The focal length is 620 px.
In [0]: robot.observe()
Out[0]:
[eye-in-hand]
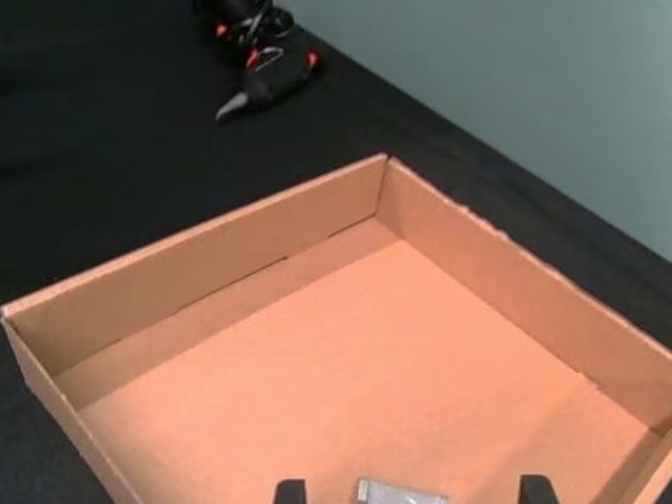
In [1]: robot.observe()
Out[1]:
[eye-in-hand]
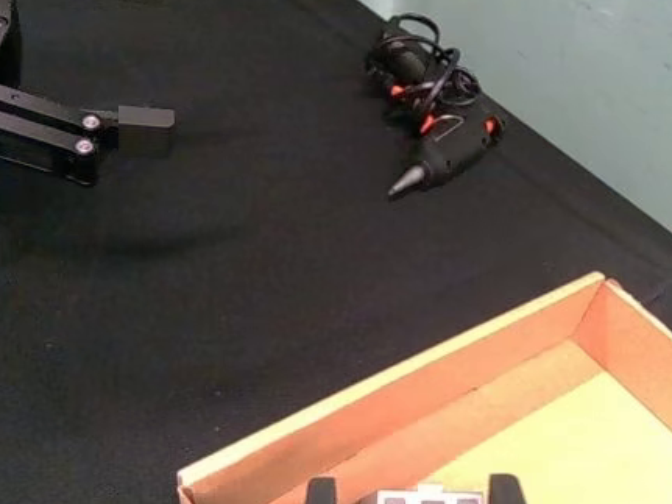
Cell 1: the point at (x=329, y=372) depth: 0.261 metres
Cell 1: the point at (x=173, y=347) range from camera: 0.259 metres
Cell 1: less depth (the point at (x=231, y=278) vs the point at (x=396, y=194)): the point at (x=231, y=278)
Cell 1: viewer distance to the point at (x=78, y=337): 0.256 metres
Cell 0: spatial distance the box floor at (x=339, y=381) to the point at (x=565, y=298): 0.112 metres
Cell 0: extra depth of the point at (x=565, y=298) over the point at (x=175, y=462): 0.053 metres
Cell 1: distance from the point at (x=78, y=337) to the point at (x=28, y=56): 0.251 metres
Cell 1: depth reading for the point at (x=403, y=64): 0.414 metres
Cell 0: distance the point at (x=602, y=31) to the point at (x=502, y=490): 0.541 metres
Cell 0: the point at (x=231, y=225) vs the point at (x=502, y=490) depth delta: 0.042 metres
